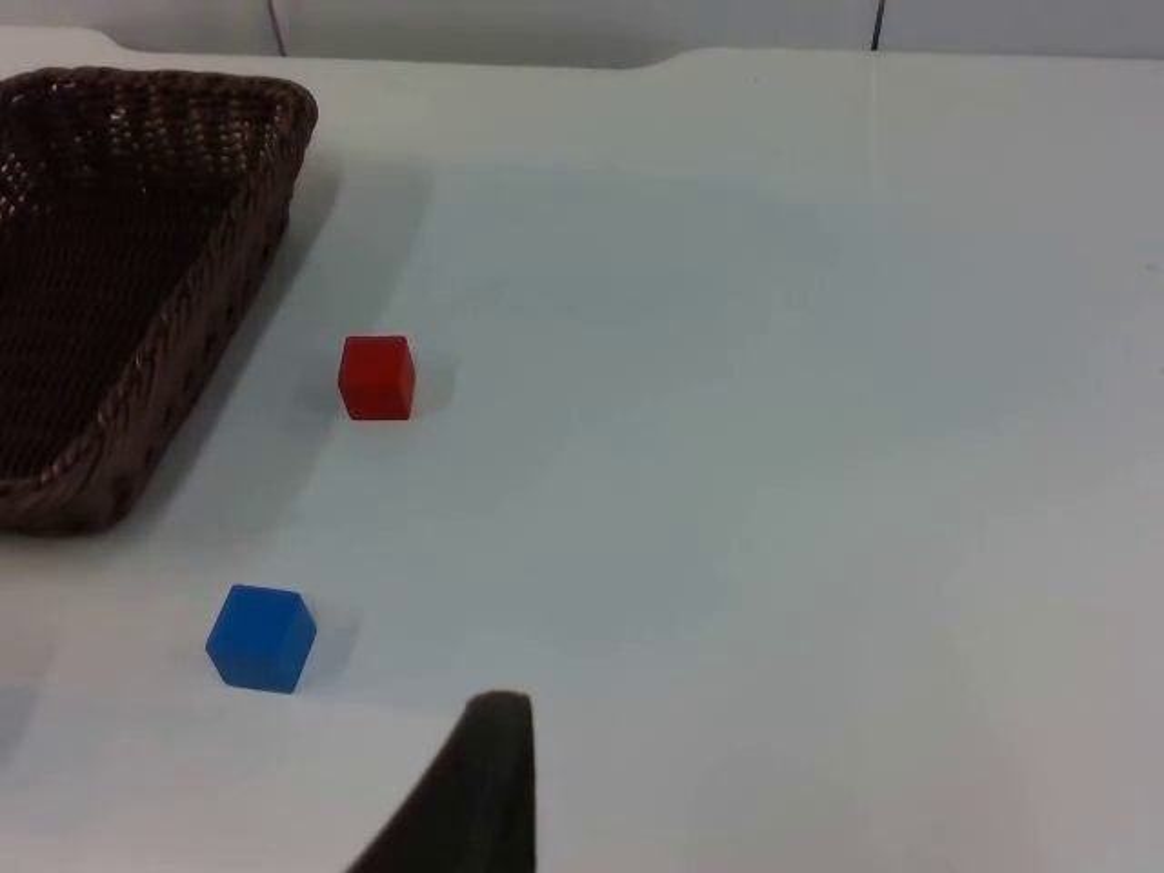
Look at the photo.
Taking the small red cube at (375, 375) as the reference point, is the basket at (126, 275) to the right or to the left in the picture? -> left
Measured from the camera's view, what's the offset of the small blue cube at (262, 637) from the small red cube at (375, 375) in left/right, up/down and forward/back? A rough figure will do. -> left by 26 millimeters / down by 108 millimeters / back by 91 millimeters
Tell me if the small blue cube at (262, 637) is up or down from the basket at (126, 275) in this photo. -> down
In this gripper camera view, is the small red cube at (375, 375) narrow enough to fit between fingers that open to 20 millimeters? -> no
